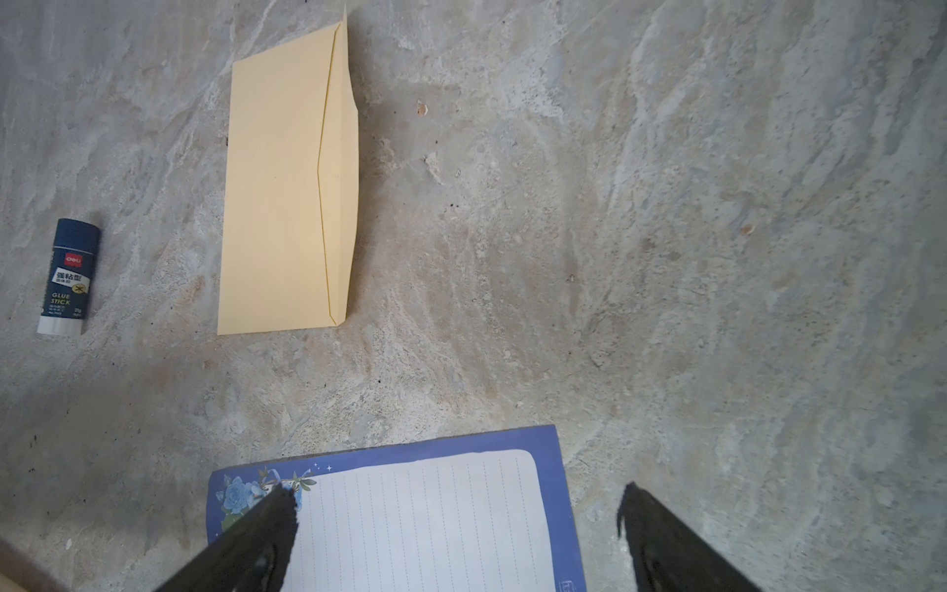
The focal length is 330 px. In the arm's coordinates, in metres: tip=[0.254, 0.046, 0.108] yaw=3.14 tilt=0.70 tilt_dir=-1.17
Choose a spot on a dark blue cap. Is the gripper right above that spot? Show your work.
Dark blue cap: pixel (77, 235)
Going straight down, the gripper lands at: (507, 444)
Offset right in the image ≈ -0.379 m
Offset up in the image ≈ 0.157 m
Image right, in the arm's axes = (cos(yaw), sin(yaw)) = (cos(3.14), sin(3.14)) = (-1.000, 0.002)
Image up, in the arm's axes = (-sin(yaw), cos(yaw)) = (-0.002, -1.000)
Move = offset right · image right + offset up · image up = -0.379 · (-1.000, 0.002) + 0.157 · (-0.002, -1.000) = (0.379, -0.158) m
Target = tip + move = (0.254, 0.046) + (0.379, -0.158) = (0.633, -0.112) m
Length of the move = √(0.379² + (-0.158)²) = 0.411 m
Lined up (within 0.02 m)? 0.411 ≥ 0.02, so no
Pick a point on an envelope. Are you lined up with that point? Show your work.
Envelope: pixel (291, 194)
Going straight down, the gripper lands at: (507, 444)
Offset right in the image ≈ -0.158 m
Offset up in the image ≈ 0.165 m
Image right, in the arm's axes = (cos(yaw), sin(yaw)) = (cos(3.14), sin(3.14)) = (-1.000, 0.002)
Image up, in the arm's axes = (-sin(yaw), cos(yaw)) = (-0.002, -1.000)
Move = offset right · image right + offset up · image up = -0.158 · (-1.000, 0.002) + 0.165 · (-0.002, -1.000) = (0.158, -0.165) m
Target = tip + move = (0.254, 0.046) + (0.158, -0.165) = (0.412, -0.119) m
Length of the move = √(0.158² + (-0.165)²) = 0.228 m
Lined up (within 0.02 m)? 0.228 ≥ 0.02, so no
